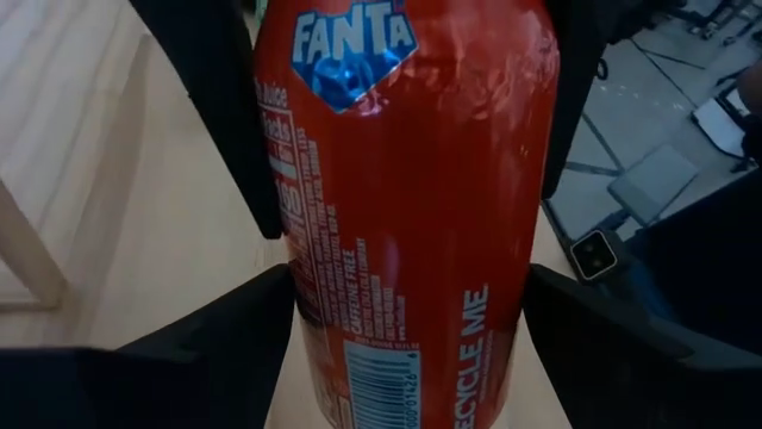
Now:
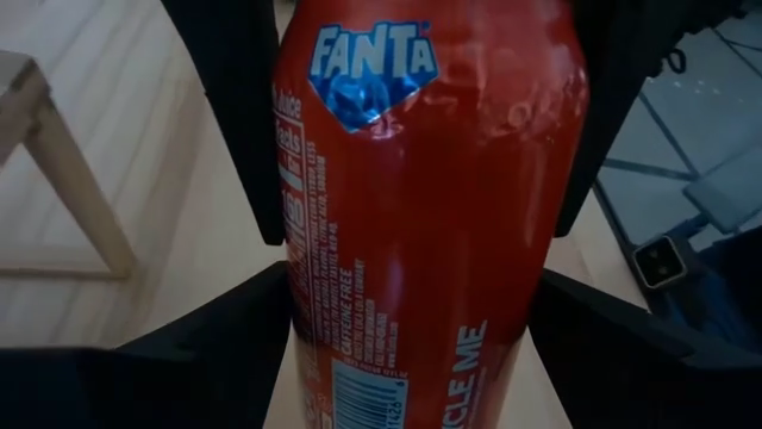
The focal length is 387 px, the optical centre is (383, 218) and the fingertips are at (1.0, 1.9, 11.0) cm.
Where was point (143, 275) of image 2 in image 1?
[78, 302]
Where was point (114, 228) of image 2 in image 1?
[40, 253]
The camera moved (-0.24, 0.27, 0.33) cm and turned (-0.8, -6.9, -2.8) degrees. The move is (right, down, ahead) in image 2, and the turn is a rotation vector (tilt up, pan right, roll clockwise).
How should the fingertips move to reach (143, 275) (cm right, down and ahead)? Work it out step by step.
Same point in image 1: (78, 302)
Lens distortion: small
With the camera's turn undone = (78, 302) rotated by (0.8, 6.9, 2.8) degrees = (145, 277)
Disparity in x = 145 - 143 = 2 px, too small to triangulate
Depth ≈ 28.1 cm
Right of the camera ≈ -17.6 cm
Down from the camera ≈ 4.2 cm
Offset = (right, down, depth) - fingertips = (-17.6, 4.2, 28.1) - (1.0, 1.9, 11.0) = (-18.6, 2.3, 17.1) cm
Between the fingers? no
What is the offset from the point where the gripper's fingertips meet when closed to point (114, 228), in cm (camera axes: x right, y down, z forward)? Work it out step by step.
Same point in image 1: (40, 253)
Lens distortion: small
With the camera's turn undone = (40, 253) rotated by (0.8, 6.9, 2.8) degrees = (115, 230)
Disparity in y = 230 - 228 = 2 px, too small to triangulate
Depth ≈ 24.8 cm
Right of the camera ≈ -17.4 cm
Down from the camera ≈ 0.6 cm
Offset = (right, down, depth) - fingertips = (-17.4, 0.6, 24.8) - (1.0, 1.9, 11.0) = (-18.4, -1.3, 13.8) cm
Between the fingers? no
